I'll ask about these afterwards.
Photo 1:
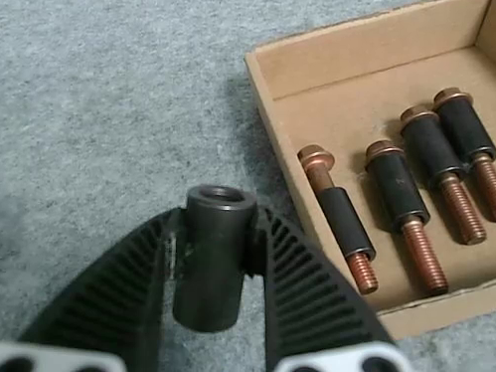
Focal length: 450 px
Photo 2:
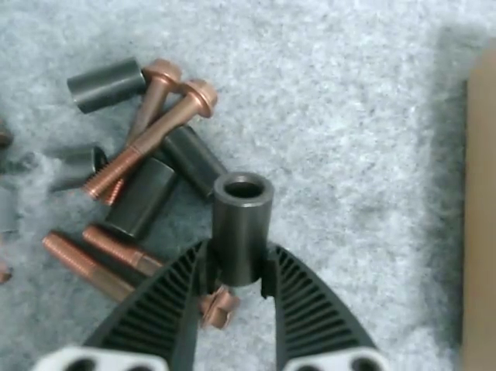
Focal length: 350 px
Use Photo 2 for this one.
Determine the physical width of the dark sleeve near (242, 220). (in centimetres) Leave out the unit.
1.8
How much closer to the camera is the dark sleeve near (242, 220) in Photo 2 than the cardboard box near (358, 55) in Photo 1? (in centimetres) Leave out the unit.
15.7
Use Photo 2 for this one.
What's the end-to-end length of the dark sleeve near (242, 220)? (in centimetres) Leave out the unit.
4.1
